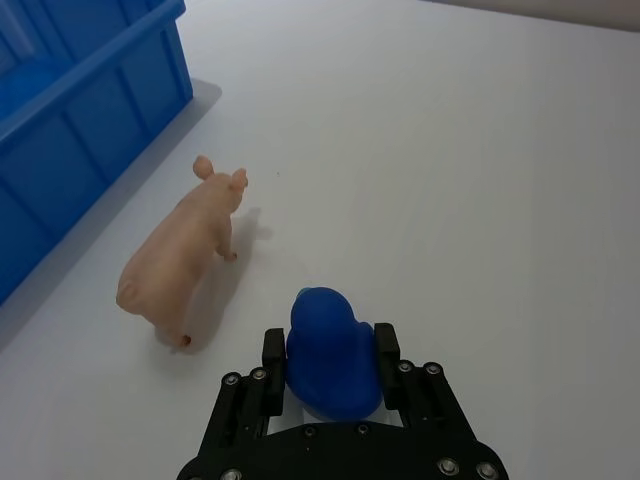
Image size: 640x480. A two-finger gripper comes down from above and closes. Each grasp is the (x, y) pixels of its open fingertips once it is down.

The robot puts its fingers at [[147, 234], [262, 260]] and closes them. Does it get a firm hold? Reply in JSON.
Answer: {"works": true}

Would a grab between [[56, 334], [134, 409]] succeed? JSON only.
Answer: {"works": false, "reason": "misses"}

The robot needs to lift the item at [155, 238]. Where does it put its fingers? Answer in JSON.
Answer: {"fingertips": [[115, 285], [191, 351]]}

